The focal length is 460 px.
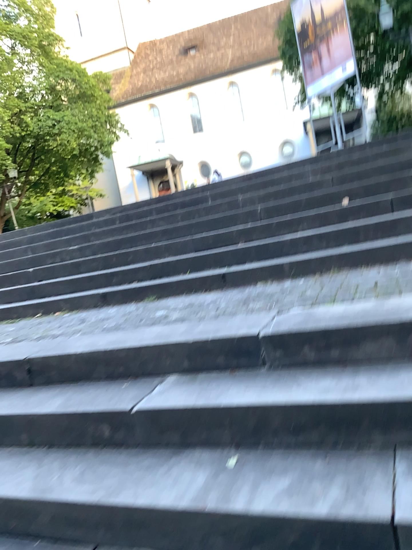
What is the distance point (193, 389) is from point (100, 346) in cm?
64

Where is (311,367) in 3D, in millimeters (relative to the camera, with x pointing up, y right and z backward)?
(-363, 392, -1694)

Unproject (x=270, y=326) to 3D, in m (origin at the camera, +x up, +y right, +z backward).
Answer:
(-0.23, 0.27, -1.87)

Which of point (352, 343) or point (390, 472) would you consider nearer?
point (390, 472)

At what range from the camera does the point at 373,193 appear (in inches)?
155

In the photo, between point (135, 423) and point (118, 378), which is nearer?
point (135, 423)

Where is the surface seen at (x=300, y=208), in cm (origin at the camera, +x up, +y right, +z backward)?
(55, 87, -418)

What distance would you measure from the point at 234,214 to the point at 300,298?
214cm

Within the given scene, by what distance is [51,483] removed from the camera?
1554mm

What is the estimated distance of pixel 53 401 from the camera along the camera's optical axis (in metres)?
1.96

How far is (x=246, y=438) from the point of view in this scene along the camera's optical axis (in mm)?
1472

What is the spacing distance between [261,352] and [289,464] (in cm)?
48

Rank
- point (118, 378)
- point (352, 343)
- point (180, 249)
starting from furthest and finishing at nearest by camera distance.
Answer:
point (180, 249), point (118, 378), point (352, 343)

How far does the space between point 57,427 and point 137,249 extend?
2.99 m

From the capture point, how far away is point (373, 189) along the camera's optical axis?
13.1 ft

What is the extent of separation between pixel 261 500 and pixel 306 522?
15 cm

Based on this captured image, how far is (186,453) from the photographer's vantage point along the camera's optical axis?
1559mm

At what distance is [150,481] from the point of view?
4.72 feet

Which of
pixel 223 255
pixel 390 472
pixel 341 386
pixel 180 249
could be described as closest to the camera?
pixel 390 472

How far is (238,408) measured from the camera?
154cm

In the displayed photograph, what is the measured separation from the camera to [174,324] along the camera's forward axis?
2.46m

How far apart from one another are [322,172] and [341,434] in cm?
382

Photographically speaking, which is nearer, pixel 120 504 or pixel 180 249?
pixel 120 504
